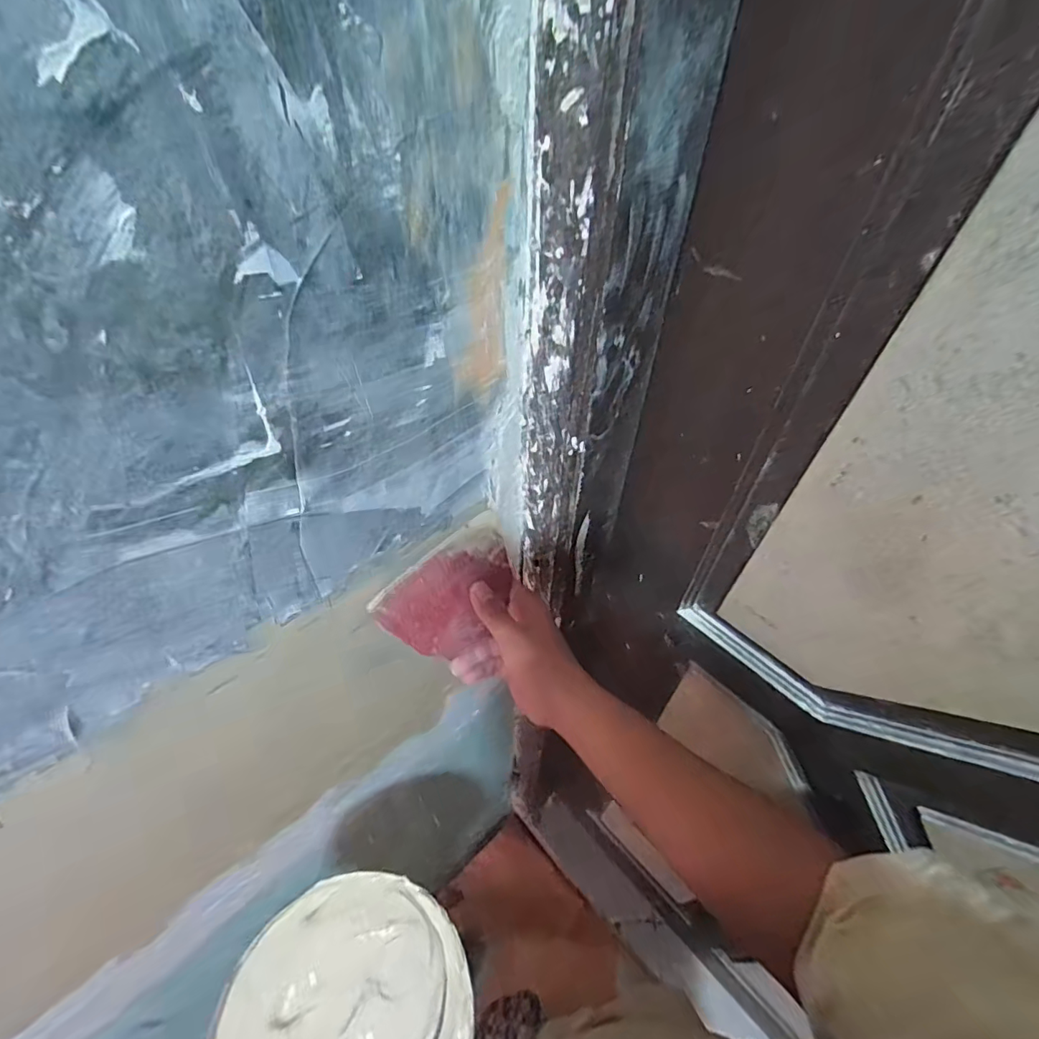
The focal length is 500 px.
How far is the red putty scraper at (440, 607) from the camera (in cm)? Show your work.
Endpoints: (374, 620), (497, 519)
Real size: about 13.1 cm
Apparent size = sqrt((497 - 374)^2 + (620 - 519)^2) = 159 px
Distance from the camera = focal length * real size / apparent size = 500 * 13.1 / 159 = 41.2 cm
